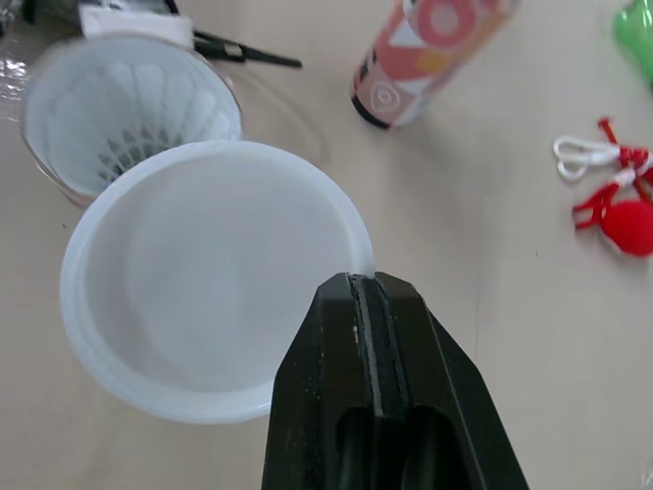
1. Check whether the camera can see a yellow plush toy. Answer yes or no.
no
